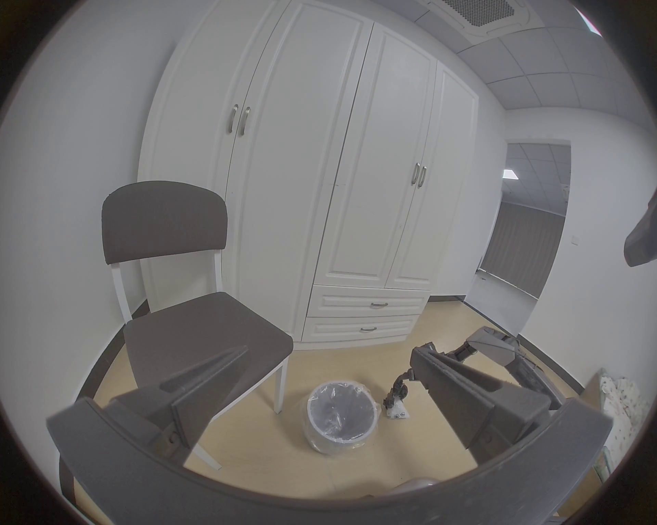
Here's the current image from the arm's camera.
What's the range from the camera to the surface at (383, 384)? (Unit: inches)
Roughly 32.4 in from the viewpoint.
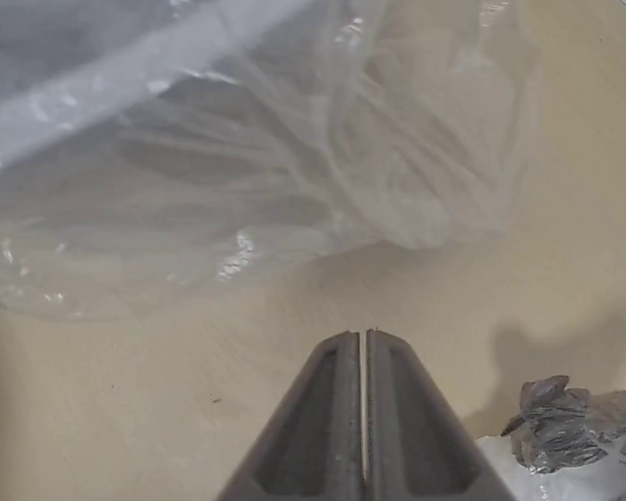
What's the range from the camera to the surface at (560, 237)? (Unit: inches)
Roughly 11.4 in from the viewpoint.
